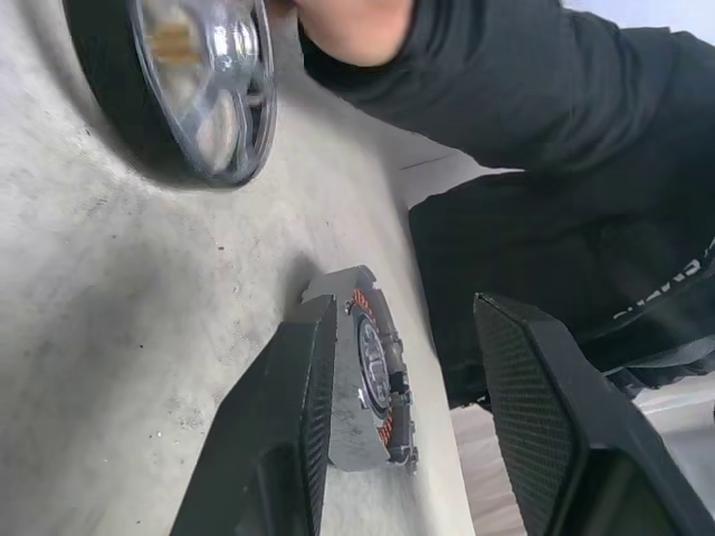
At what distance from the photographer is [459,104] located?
0.838 ft

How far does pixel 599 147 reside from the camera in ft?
1.26

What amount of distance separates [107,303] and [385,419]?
132mm

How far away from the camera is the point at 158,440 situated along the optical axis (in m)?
0.10

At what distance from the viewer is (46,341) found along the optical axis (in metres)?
0.08

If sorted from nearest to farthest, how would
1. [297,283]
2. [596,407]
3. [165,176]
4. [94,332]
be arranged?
1. [596,407]
2. [94,332]
3. [165,176]
4. [297,283]

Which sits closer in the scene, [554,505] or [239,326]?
[554,505]

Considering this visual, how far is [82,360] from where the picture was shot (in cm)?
8.8

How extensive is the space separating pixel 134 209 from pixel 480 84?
200 millimetres

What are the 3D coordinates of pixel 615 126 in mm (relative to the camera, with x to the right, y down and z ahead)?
(211, -120, 363)

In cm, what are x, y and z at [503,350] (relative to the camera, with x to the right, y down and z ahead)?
(2.9, 1.6, 8.9)

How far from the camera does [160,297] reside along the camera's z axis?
0.11m

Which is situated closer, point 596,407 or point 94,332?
point 596,407

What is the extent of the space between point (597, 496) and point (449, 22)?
206mm

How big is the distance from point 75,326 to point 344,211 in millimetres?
236

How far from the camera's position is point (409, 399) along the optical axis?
251 mm

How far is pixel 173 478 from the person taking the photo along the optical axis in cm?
10.1

